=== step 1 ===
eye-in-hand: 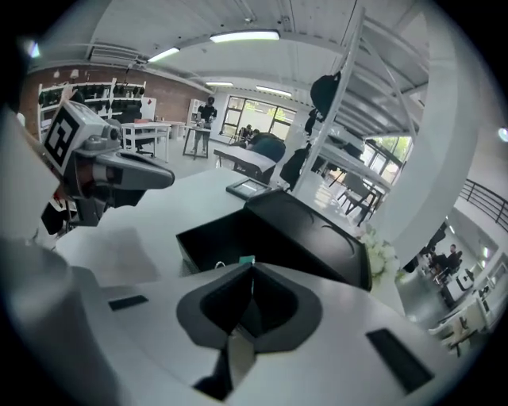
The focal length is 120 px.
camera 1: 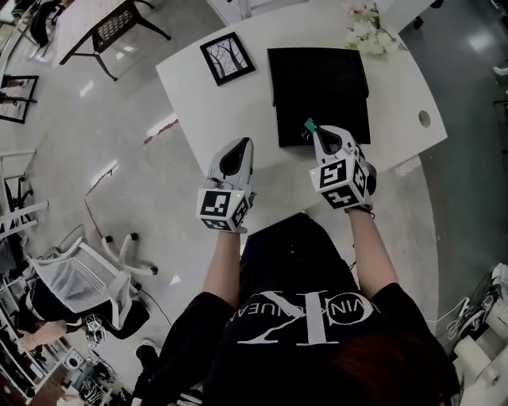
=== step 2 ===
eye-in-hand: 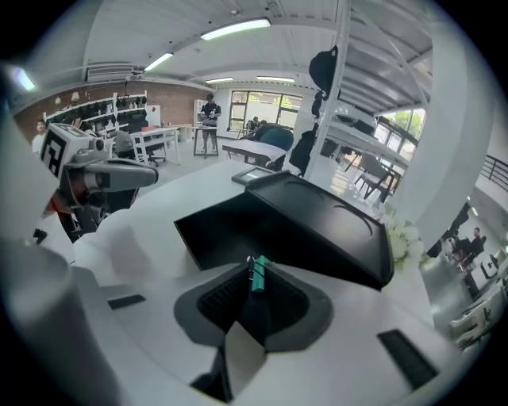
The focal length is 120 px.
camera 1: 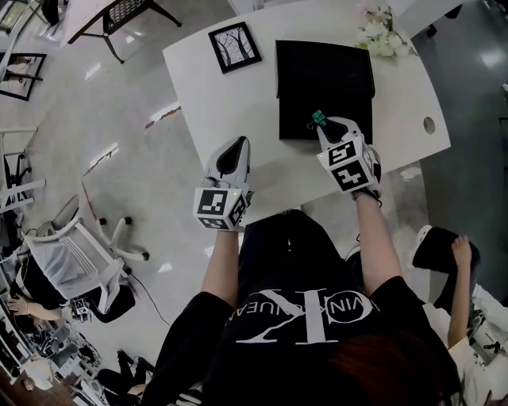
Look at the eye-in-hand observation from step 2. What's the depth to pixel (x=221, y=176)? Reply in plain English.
0.38 metres from the camera.
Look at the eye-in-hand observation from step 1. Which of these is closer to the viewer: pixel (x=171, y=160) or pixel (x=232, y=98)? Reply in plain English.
Pretty sure it's pixel (x=171, y=160).
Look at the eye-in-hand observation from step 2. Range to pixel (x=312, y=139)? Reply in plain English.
0.49 metres or so.
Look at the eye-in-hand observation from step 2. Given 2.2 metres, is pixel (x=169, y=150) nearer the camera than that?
no
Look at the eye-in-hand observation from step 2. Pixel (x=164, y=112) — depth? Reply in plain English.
Its depth is about 3.07 metres.
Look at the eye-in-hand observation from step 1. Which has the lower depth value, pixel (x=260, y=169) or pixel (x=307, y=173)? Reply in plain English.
It looks like pixel (x=307, y=173) is nearer.
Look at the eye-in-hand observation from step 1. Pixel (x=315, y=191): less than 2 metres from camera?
yes
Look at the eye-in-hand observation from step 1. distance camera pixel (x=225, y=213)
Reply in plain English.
0.28 metres, roughly.
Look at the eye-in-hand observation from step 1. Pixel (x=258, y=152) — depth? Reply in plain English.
It's roughly 1.92 metres from the lens.
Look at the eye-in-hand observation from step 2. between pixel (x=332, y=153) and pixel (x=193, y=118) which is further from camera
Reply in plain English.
The farther one is pixel (x=193, y=118).
